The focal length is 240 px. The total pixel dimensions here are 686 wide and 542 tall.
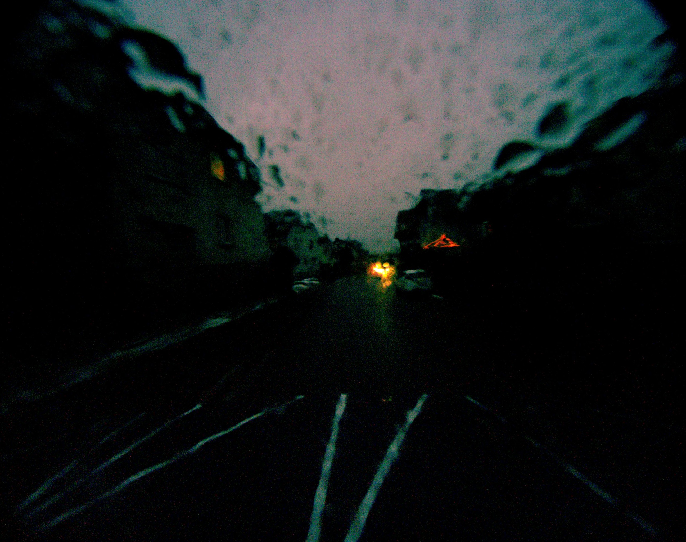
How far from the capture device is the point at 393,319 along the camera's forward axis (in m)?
8.40

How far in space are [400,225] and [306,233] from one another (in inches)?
800

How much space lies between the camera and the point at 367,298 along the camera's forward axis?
14.4 meters

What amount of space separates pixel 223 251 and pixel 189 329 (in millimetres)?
5799

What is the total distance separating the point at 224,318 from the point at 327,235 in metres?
56.3

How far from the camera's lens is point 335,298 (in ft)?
46.8

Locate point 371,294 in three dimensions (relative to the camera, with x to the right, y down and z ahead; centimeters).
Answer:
(192, 146, 1725)

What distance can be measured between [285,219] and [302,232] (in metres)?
2.95

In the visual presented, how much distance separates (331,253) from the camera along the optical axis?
5721 centimetres

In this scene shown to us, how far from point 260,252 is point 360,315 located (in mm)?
10568

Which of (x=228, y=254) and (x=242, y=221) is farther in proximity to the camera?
(x=242, y=221)

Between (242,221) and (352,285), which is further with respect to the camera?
(352,285)

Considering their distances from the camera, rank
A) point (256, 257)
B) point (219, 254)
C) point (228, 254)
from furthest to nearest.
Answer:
point (256, 257), point (228, 254), point (219, 254)

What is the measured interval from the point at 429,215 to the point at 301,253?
1911 cm

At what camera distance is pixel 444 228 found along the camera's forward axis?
29308mm

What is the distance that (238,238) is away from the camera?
13288 millimetres

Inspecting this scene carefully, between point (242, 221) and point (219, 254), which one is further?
point (242, 221)

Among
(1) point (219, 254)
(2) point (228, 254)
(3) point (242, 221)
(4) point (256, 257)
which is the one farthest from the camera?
(4) point (256, 257)

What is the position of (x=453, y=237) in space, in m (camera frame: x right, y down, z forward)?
(13.25, -4.41, 29.34)

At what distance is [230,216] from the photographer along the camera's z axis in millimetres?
12456

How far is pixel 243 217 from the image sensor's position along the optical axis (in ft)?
46.6

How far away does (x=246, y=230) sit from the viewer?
14.5 meters

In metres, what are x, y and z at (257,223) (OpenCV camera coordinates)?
(-6.00, -3.49, 16.73)
